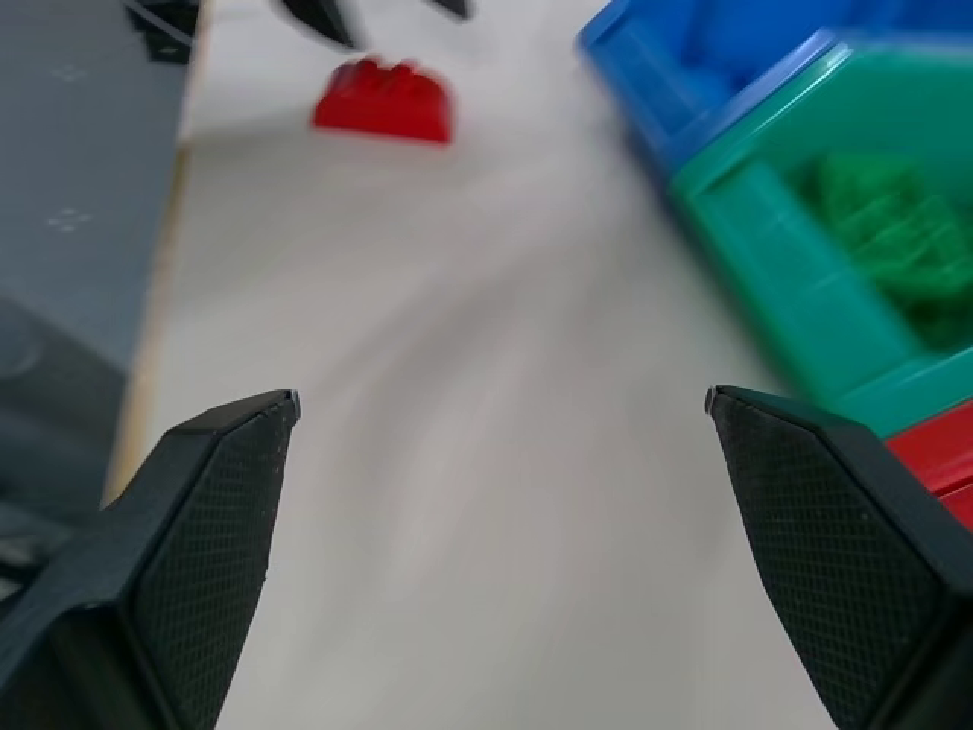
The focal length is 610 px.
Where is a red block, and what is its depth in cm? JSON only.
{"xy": [370, 98], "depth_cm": 25.4}
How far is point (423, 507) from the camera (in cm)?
15.6
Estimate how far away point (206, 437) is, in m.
0.072
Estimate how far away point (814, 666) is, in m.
0.073
